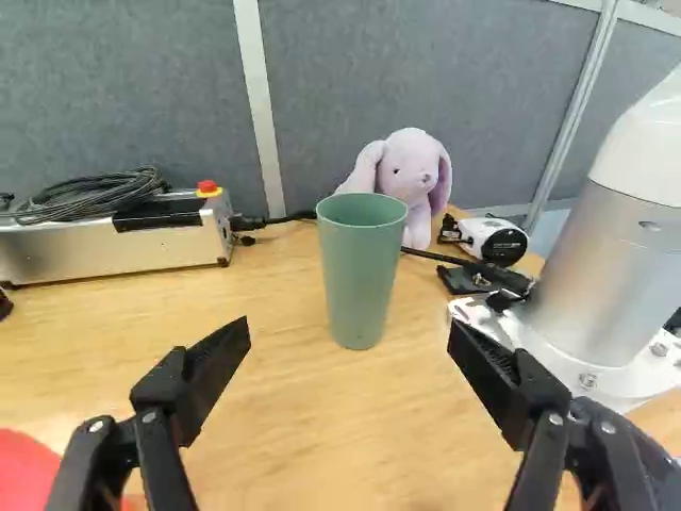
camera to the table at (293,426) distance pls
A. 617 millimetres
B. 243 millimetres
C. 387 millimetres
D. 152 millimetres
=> B
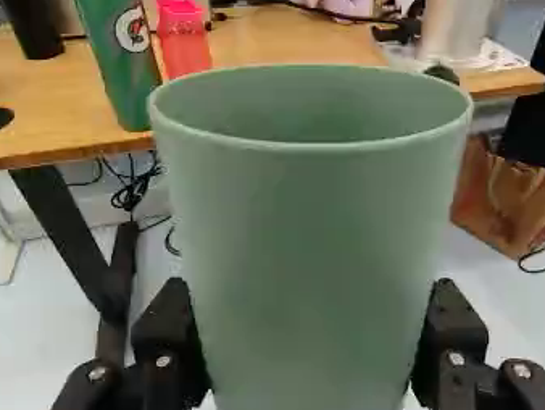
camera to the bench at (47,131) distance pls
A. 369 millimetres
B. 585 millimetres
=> B
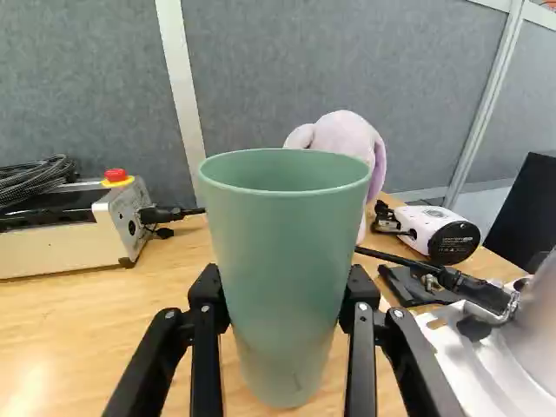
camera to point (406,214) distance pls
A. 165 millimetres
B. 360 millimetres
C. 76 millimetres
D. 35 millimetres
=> B
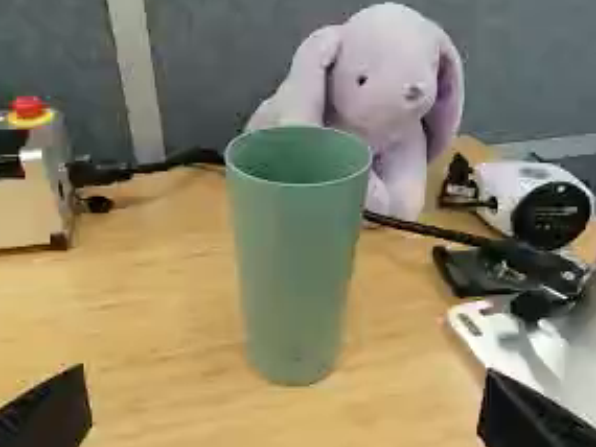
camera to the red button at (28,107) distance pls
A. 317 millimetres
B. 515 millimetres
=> B
